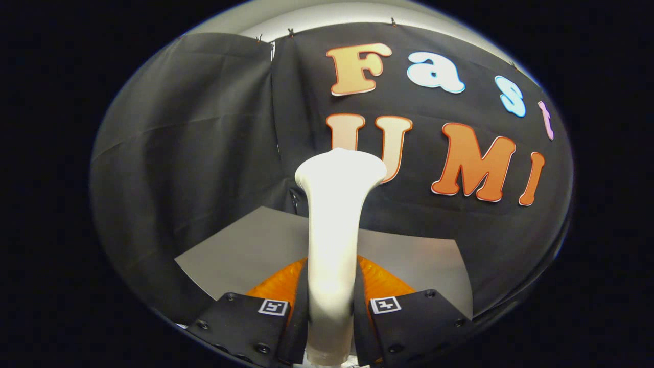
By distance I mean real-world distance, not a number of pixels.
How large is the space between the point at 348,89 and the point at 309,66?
10.93 inches

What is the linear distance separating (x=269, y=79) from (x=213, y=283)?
0.977 metres

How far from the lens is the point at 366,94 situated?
554 mm

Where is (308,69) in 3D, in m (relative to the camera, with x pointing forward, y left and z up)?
(0.599, 0.109, 0.680)

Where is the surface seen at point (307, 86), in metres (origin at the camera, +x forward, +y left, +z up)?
(0.650, 0.112, 0.573)

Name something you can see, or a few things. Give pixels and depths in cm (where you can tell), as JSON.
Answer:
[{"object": "cloth wall", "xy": [189, 153]}, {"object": "steamer", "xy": [332, 240]}, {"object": "table", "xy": [255, 245], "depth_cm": 28.9}]

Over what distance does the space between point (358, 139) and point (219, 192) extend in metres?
0.601

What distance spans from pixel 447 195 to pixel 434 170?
134mm

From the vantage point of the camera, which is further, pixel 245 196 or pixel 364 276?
pixel 245 196

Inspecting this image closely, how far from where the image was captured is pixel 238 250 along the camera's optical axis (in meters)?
0.268

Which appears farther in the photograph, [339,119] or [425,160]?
[339,119]

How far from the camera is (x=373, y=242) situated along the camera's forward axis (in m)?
0.308

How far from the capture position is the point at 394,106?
52.9 centimetres

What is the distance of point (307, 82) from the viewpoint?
0.640m

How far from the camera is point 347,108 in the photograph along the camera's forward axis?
618 millimetres

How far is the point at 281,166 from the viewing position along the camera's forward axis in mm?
859

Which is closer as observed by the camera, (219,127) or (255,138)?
(219,127)

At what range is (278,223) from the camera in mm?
379
